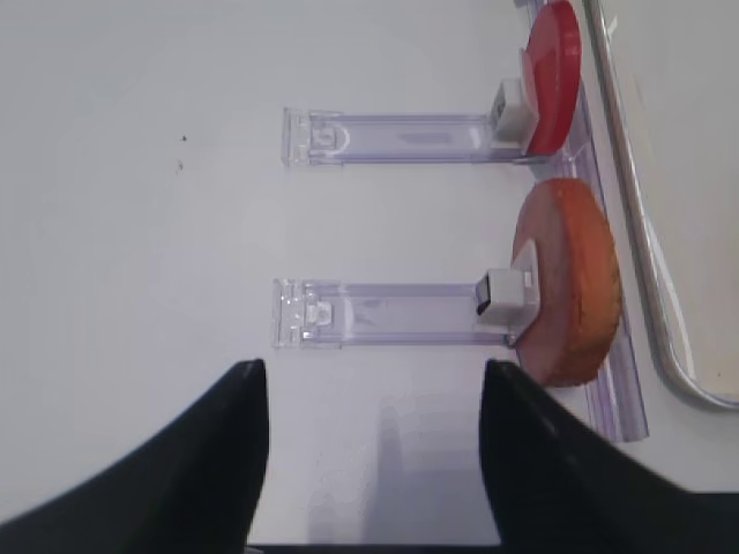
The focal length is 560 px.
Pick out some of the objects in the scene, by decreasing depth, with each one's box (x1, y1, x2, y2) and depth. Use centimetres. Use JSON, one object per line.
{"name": "clear plastic rail", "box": [282, 108, 540, 165], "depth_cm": 35.1}
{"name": "metal tray", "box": [583, 1, 739, 410], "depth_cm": 30.9}
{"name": "clear plastic rail", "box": [273, 279, 507, 347], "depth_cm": 30.7}
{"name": "red round disc", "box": [525, 0, 582, 155], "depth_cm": 28.9}
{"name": "clear plastic rail", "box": [527, 0, 649, 442], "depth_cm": 28.2}
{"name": "orange round disc", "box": [513, 179, 621, 387], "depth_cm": 21.6}

